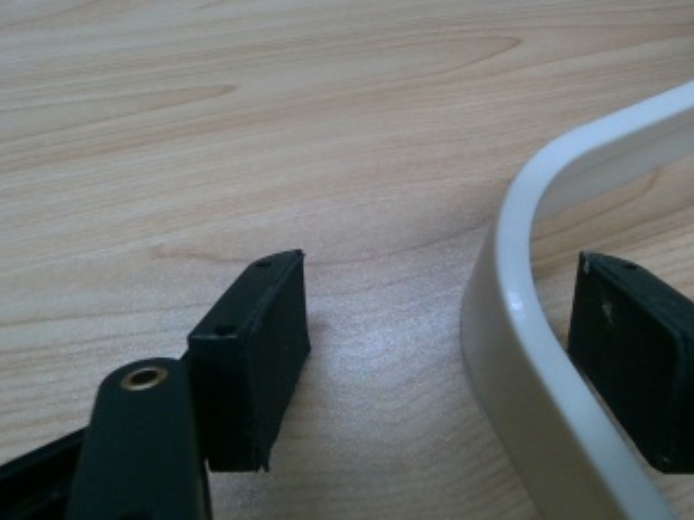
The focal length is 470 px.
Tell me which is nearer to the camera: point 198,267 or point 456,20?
point 198,267

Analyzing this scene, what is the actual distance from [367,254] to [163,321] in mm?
50

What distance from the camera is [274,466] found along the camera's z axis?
9.5 centimetres

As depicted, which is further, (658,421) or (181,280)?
(181,280)

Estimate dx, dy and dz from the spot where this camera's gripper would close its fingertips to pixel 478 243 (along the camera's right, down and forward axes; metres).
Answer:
(0.013, -0.012, 0.006)

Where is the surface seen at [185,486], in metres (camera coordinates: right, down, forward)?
(-0.016, 0.023, 0.049)

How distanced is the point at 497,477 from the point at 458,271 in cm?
4.7

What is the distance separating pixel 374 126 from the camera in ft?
0.464

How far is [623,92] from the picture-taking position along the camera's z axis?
0.472ft

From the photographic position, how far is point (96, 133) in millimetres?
146

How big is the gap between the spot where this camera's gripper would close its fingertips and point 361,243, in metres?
0.023

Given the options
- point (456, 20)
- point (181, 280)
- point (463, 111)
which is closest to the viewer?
point (181, 280)

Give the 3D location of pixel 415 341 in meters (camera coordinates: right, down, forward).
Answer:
(0.016, 0.019, 0.106)

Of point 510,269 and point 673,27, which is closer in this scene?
point 510,269

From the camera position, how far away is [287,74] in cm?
15.6

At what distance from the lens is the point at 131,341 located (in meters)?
0.111

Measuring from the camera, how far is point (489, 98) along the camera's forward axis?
145mm

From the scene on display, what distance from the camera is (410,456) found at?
0.094 metres

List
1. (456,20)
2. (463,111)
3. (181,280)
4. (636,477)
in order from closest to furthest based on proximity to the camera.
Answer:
(636,477) < (181,280) < (463,111) < (456,20)

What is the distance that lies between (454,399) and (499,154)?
73 mm

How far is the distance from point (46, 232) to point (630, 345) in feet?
0.446

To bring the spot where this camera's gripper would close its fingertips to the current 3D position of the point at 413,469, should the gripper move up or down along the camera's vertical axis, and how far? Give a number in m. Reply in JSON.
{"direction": "down", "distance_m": 0.034}

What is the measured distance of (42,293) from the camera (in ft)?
0.391

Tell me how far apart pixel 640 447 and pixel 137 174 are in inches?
5.31

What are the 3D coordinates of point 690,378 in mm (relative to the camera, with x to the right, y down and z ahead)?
(46, 16, 58)

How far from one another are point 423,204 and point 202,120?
0.073 metres

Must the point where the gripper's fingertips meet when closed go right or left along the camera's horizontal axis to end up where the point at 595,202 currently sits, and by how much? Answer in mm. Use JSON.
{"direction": "right", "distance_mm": 47}
